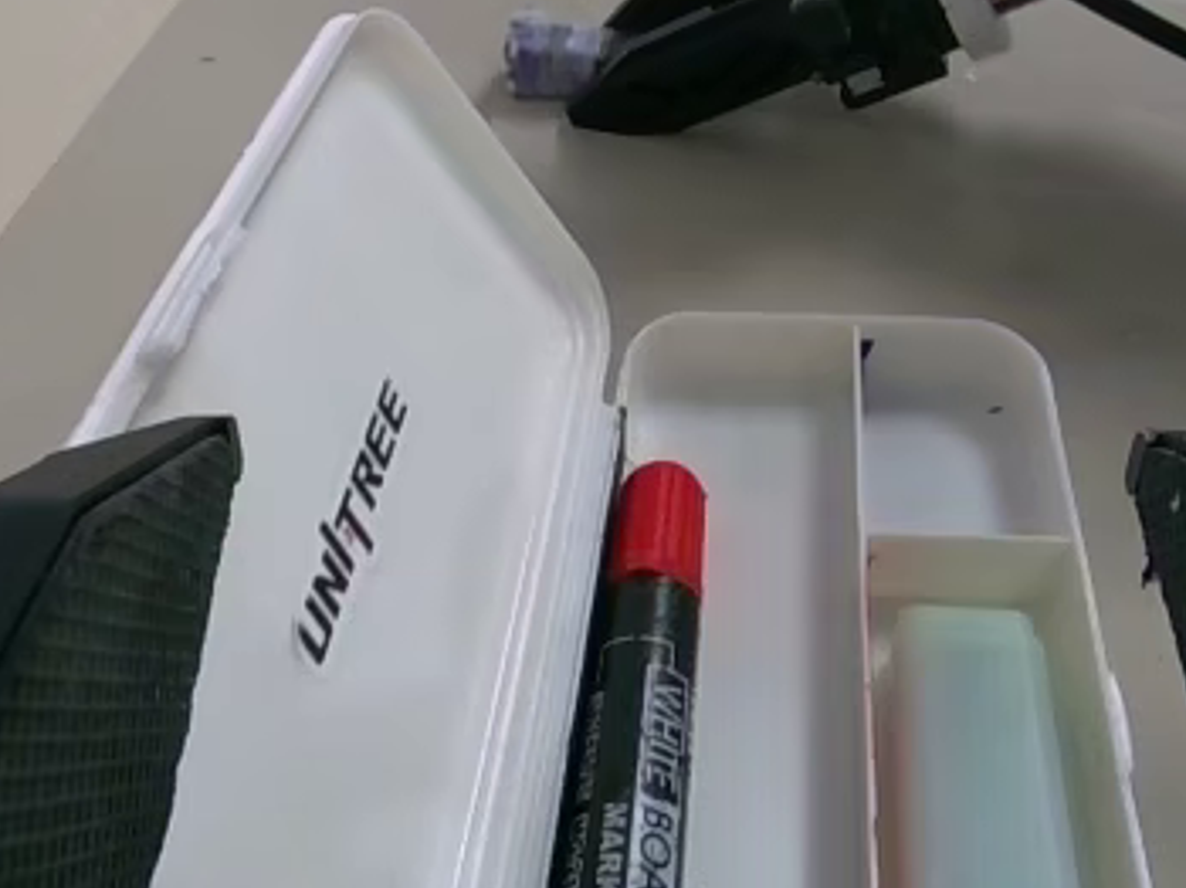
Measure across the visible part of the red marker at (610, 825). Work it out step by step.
Physical span ≈ 1.7 cm
Edge pixels: (563, 822), (682, 831)
Span in the image = √((682 − 563)² + (831 − 822)²) = 119 px
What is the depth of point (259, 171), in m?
0.180
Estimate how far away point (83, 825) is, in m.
0.072
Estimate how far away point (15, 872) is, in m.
0.064
